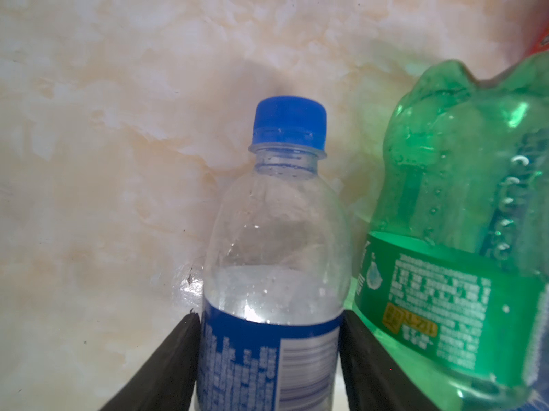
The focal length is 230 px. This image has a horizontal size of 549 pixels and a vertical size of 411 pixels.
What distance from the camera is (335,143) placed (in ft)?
0.398

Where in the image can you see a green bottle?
(469, 220)

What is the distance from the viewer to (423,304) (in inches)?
3.03

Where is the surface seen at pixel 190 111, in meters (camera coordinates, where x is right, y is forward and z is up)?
(-0.042, 0.113, 0.045)

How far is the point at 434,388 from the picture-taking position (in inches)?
3.10

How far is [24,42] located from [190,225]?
0.372ft

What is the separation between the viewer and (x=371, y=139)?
0.123 metres

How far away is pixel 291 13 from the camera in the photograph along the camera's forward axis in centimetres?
11.4

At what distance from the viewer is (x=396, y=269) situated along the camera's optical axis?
83mm

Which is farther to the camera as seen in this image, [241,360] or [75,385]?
[75,385]

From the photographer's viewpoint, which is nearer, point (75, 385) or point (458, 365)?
point (458, 365)

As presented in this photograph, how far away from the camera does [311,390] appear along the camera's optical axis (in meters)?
0.072

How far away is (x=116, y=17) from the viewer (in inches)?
4.18

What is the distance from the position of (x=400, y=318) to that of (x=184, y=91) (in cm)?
13.0

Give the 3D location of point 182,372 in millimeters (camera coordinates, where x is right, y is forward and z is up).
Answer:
(-30, 75, -51)

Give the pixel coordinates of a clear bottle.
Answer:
(275, 220)

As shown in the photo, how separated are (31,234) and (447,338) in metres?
0.180

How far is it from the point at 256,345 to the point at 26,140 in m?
0.140
